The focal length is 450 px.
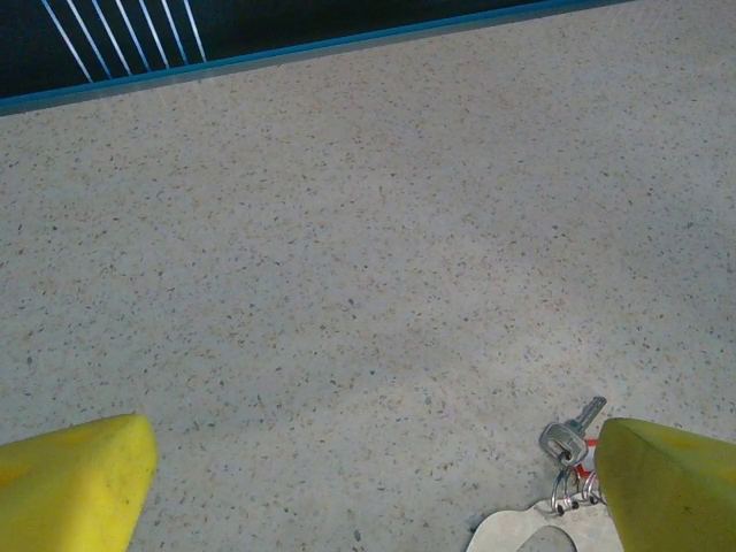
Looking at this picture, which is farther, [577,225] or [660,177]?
[660,177]

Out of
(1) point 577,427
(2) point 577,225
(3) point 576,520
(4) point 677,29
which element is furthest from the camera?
(4) point 677,29

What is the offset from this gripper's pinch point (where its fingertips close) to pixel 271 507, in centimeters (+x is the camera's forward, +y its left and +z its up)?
(15.5, 5.5, -9.5)

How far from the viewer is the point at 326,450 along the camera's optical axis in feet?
0.864

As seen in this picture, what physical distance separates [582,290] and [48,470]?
323 mm

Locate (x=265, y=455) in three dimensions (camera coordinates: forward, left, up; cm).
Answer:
(26.1, 6.0, -10.6)

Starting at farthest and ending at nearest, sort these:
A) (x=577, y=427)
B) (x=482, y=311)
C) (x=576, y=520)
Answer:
(x=482, y=311) > (x=577, y=427) > (x=576, y=520)

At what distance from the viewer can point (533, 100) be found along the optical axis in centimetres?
41.7

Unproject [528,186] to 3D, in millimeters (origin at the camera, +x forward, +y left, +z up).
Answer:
(365, -131, 72)

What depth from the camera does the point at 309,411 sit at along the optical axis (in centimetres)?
27.4

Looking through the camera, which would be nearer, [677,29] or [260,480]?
[260,480]

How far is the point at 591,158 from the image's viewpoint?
1.255ft

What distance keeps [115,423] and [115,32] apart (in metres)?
0.451

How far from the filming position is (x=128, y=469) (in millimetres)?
86

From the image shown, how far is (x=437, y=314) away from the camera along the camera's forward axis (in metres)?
0.308

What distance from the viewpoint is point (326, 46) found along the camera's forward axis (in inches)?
18.57

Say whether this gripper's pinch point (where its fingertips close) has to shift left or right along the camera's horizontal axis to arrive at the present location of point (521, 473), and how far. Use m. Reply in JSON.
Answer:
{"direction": "right", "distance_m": 0.088}

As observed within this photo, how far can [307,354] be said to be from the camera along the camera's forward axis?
29.2 centimetres

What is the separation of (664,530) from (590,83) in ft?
1.498

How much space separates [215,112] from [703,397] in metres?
0.434

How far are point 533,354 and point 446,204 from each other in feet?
0.435

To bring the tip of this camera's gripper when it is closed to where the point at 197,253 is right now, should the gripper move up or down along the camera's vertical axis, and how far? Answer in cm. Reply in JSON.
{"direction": "up", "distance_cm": 5.0}

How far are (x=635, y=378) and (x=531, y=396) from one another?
71 millimetres

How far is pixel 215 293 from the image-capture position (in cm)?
31.2

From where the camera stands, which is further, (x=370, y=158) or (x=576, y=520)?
(x=370, y=158)

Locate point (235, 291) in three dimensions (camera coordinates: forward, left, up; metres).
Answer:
(0.313, 0.093, -0.011)

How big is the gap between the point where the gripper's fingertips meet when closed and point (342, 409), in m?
0.189
